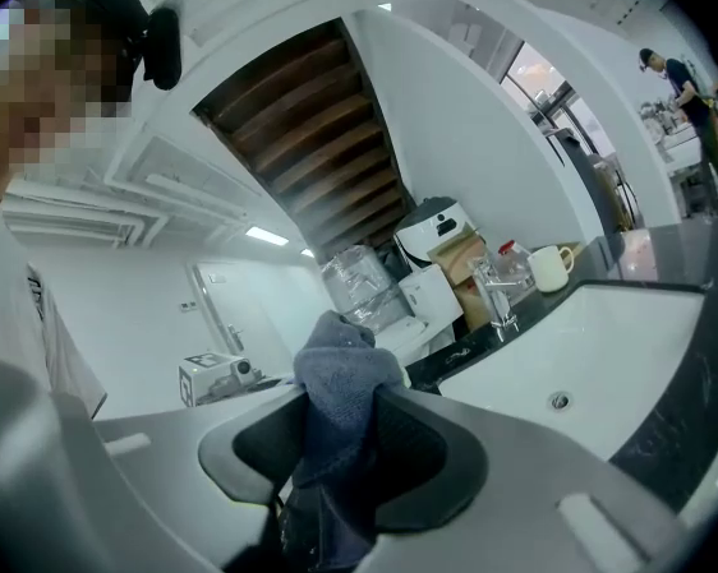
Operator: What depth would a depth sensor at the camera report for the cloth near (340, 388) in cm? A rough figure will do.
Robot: approximately 8 centimeters
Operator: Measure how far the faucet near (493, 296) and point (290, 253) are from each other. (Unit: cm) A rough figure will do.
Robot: approximately 490 centimeters
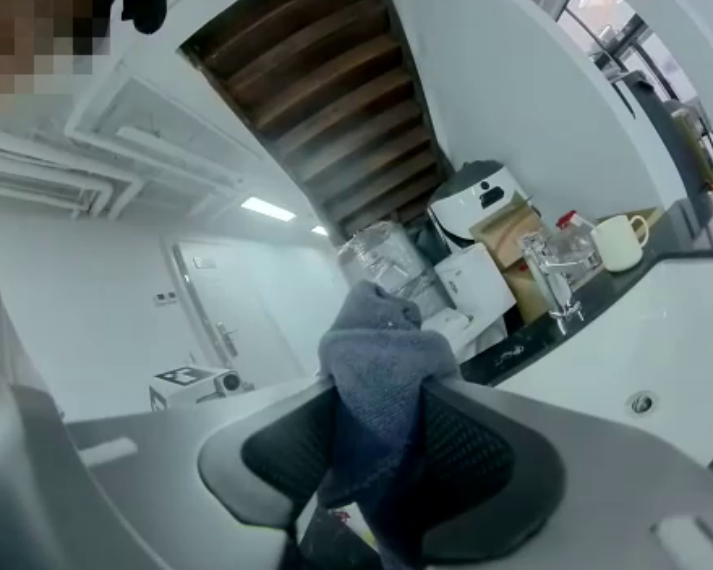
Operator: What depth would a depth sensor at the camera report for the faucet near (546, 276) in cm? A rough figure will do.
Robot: approximately 37 centimeters
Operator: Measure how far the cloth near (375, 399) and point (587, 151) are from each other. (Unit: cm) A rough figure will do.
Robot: approximately 123 centimeters
